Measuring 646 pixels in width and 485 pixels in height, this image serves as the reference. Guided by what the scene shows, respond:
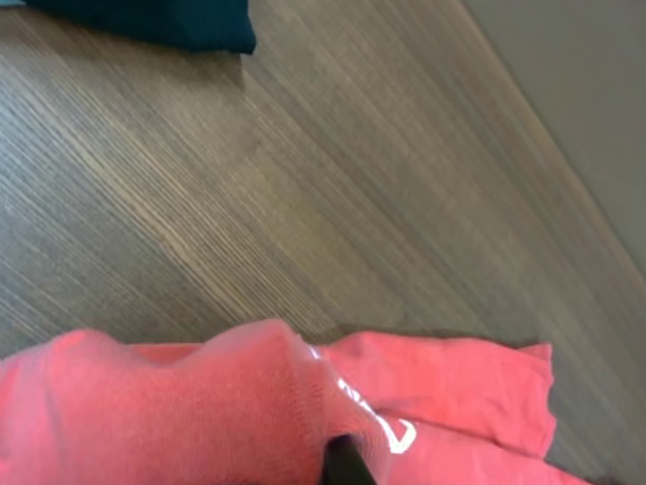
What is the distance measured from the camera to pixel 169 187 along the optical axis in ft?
0.985

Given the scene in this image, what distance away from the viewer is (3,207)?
9.80 inches

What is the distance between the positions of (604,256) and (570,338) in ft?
0.379

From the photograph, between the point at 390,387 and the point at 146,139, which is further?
the point at 390,387

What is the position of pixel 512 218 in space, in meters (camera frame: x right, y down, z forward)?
(0.175, -0.022, 0.480)

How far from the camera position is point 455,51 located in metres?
0.476

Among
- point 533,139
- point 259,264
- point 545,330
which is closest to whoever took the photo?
point 259,264

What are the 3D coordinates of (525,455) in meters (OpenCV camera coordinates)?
(0.170, 0.179, 0.430)

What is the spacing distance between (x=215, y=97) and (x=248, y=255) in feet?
0.340

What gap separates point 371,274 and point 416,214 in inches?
2.76

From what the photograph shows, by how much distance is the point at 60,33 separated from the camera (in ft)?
0.916

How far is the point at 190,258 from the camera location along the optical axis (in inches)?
11.80

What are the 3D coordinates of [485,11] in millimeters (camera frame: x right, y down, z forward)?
(154, -219, 494)

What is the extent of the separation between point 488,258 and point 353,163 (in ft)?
0.518

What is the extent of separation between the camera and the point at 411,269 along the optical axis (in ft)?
1.307

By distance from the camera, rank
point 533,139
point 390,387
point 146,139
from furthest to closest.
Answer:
point 533,139
point 390,387
point 146,139

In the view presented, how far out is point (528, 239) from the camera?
48.9 cm

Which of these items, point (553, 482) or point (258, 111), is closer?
point (258, 111)

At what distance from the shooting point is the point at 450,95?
1.513ft

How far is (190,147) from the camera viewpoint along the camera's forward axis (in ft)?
1.023

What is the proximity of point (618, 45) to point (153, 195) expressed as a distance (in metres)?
0.409

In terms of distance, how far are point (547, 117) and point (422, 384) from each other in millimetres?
320

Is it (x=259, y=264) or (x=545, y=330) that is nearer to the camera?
(x=259, y=264)
